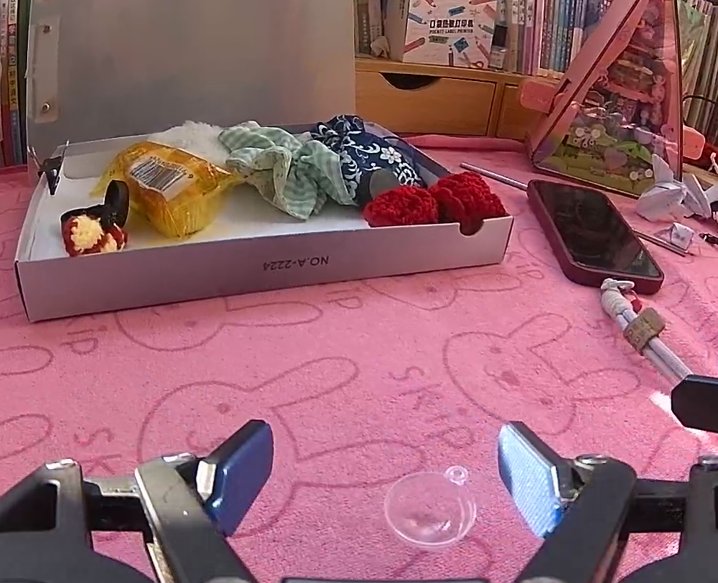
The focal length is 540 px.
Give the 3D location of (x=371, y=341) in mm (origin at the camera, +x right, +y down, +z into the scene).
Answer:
(6, 25, 268)

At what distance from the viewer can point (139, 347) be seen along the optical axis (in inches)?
9.61

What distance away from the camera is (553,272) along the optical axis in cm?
36.1

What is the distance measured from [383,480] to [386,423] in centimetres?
3.1

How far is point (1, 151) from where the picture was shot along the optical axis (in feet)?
1.399

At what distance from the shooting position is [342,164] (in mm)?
402

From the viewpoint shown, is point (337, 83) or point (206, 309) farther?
point (337, 83)

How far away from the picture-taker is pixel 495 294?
0.325 m

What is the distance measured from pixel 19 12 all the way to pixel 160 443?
44.6 centimetres

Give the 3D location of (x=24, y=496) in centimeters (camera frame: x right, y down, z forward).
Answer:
(-6.0, 3.5, 7.7)

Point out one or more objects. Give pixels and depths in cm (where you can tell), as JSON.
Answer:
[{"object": "clear ball", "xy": [430, 512]}, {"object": "box", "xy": [273, 276], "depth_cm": 29.2}]

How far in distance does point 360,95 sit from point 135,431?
0.463 m

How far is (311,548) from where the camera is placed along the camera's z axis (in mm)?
165

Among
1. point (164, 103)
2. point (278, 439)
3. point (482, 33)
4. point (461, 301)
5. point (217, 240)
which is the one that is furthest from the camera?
point (482, 33)

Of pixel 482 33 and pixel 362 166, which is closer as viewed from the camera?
pixel 362 166

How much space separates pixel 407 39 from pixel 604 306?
39.3 cm

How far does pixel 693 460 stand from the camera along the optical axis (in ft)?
0.694

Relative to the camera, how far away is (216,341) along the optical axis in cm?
25.5
